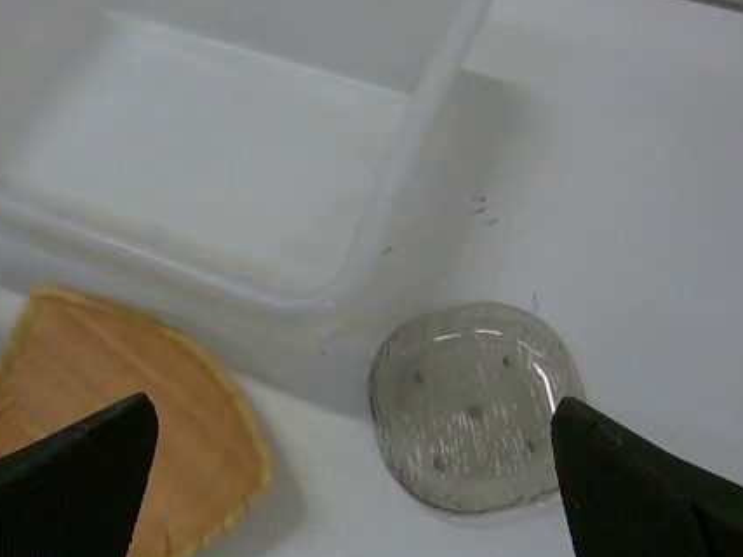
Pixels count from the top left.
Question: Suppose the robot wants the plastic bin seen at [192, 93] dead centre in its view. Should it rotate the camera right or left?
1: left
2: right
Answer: 1

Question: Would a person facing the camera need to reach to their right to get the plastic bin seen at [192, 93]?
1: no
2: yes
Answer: 2

